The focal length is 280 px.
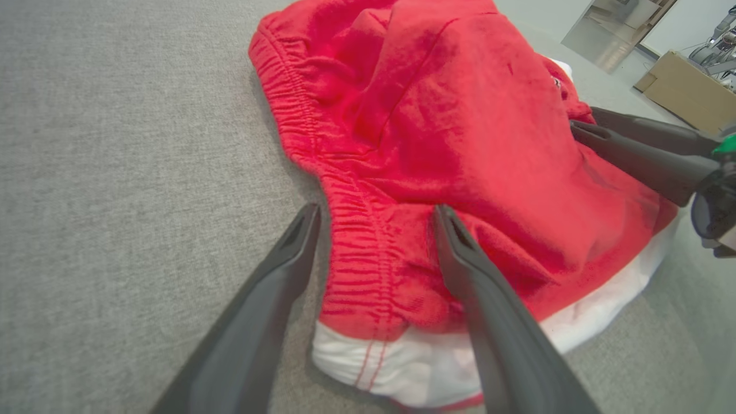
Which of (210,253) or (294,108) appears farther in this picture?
(294,108)

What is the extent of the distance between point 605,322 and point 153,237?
0.19 meters

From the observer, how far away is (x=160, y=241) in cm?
9.8

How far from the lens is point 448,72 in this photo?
11.0 centimetres

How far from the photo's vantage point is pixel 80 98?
0.12m

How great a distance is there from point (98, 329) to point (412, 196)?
0.11 meters

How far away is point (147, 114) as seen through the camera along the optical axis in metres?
0.13

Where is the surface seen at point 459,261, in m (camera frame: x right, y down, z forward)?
(0.026, 0.018, 0.079)

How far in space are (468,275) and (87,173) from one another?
142 mm

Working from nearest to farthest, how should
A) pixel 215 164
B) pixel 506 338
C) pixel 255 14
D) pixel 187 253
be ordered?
pixel 506 338 < pixel 187 253 < pixel 215 164 < pixel 255 14

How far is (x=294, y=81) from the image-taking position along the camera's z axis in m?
0.13

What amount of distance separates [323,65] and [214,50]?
0.08m

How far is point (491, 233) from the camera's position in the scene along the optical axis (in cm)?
10.2

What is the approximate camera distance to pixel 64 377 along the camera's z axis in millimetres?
71

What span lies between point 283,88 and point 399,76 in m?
0.06

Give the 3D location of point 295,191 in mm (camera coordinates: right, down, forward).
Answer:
(-32, -3, 125)

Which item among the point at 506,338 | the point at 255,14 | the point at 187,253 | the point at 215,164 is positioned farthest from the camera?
the point at 255,14

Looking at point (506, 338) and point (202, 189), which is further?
point (202, 189)

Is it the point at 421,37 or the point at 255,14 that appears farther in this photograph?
the point at 255,14

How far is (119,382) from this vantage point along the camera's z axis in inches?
2.93

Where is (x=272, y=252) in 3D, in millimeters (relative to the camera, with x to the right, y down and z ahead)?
(-28, 16, 81)

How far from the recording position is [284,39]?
0.14m

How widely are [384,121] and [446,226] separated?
0.06 meters
